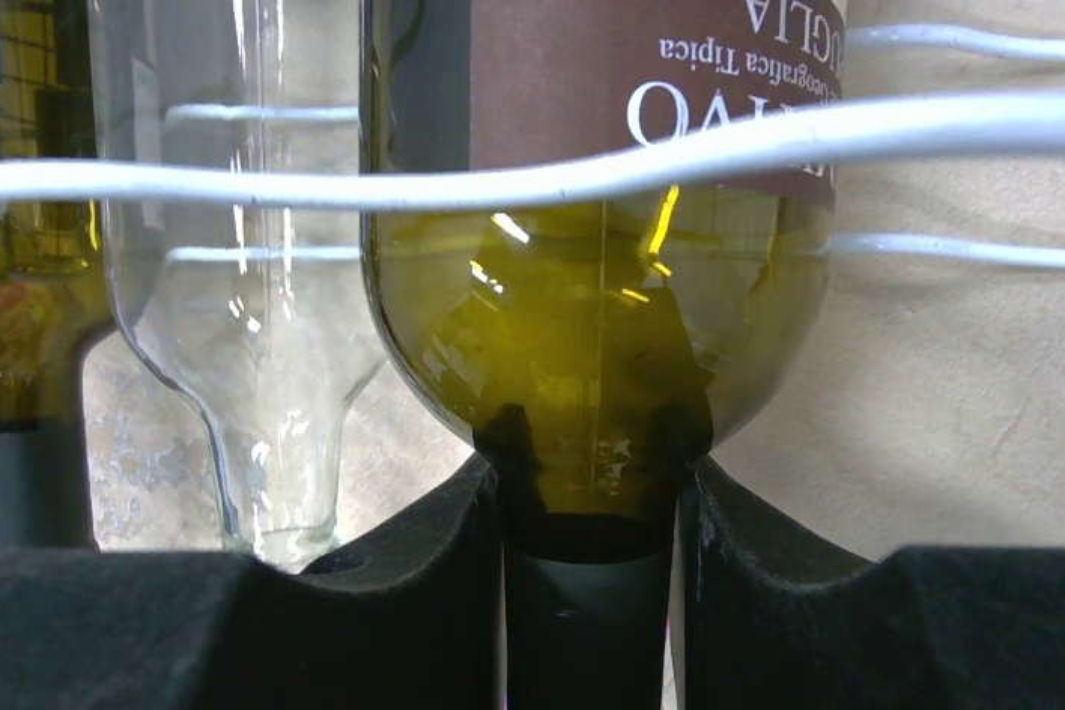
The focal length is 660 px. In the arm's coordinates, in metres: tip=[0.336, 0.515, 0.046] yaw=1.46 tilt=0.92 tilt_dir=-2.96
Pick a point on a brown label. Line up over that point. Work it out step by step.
Brown label: pixel (606, 75)
Spot straight below the gripper: (626, 426)
Offset right in the picture ≈ 0.025 m (as if seen from straight overhead; perspective puts the point's pixel left of the landing spot)
Offset up in the picture ≈ 0.056 m
Picture right, in the arm's axes = (cos(yaw), sin(yaw)) = (cos(1.46), sin(1.46)) = (0.111, 0.994)
Picture up, in the arm's axes = (-sin(yaw), cos(yaw)) = (-0.994, 0.111)
Move = offset right * picture right + offset up * picture up = 0.025 * (0.111, 0.994) + 0.056 * (-0.994, 0.111) = (-0.053, 0.031) m
New position = tip + move = (0.336, 0.515) + (-0.053, 0.031) = (0.283, 0.546) m
Distance to move = sqrt((-0.053)^2 + 0.031^2) = 0.061 m
Lined up already (within 0.02 m)? 0.061 >= 0.02, so no
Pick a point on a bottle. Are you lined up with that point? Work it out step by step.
Bottle: pixel (30, 316)
Spot straight below the gripper: (626, 426)
Offset right in the picture ≈ -0.145 m
Offset up in the picture ≈ 0.029 m
Picture right, in the arm's axes = (cos(yaw), sin(yaw)) = (cos(1.46), sin(1.46)) = (0.111, 0.994)
Picture up, in the arm's axes = (-sin(yaw), cos(yaw)) = (-0.994, 0.111)
Move = offset right * picture right + offset up * picture up = -0.145 * (0.111, 0.994) + 0.029 * (-0.994, 0.111) = (-0.045, -0.141) m
New position = tip + move = (0.336, 0.515) + (-0.045, -0.141) = (0.291, 0.374) m
Distance to move = sqrt((-0.045)^2 + (-0.141)^2) = 0.148 m
Lined up (within 0.02 m)? 0.148 >= 0.02, so no
